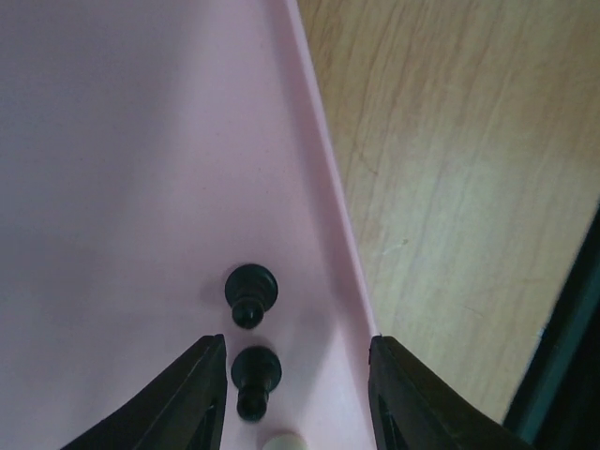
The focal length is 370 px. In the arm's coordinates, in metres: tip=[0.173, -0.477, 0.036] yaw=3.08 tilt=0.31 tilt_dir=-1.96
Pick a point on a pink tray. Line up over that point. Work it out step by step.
Pink tray: at (167, 155)
Where the gripper would land: (292, 325)
Gap right in the image ≈ -0.036 m
Gap up in the image ≈ 0.053 m
Image right, in the arm's axes = (cos(yaw), sin(yaw)) = (cos(3.08), sin(3.08)) = (-0.998, 0.062)
Image up, in the arm's axes = (-sin(yaw), cos(yaw)) = (-0.062, -0.998)
Move = gap right · image right + gap up · image up = -0.036 · (-0.998, 0.062) + 0.053 · (-0.062, -0.998) = (0.033, -0.055) m
New position = tip + move = (0.173, -0.477) + (0.033, -0.055) = (0.206, -0.532) m
Length of the move = √(0.033² + (-0.055)²) = 0.064 m
Already lined up (within 0.02 m)? 0.064 ≥ 0.02, so no
